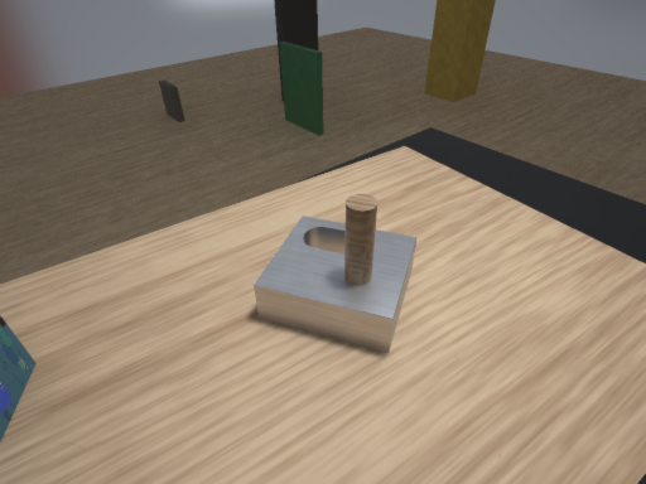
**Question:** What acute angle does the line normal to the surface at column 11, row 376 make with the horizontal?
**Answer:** About 0°

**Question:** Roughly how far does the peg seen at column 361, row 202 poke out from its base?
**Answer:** About 66 mm

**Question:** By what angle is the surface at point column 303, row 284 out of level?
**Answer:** About 0°

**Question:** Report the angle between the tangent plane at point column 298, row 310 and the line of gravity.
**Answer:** About 0°

